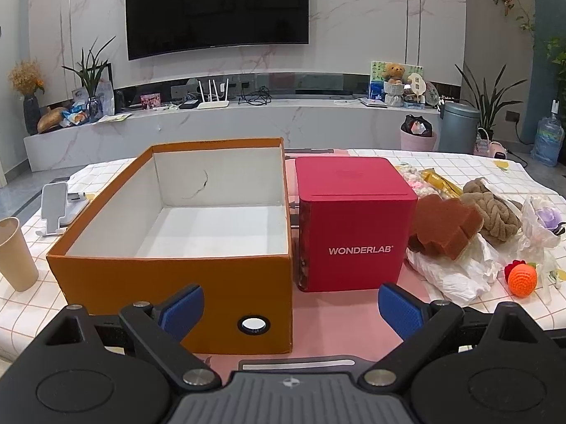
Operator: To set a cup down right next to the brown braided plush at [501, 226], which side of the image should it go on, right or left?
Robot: Right.
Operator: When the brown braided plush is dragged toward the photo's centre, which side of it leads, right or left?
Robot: Left.
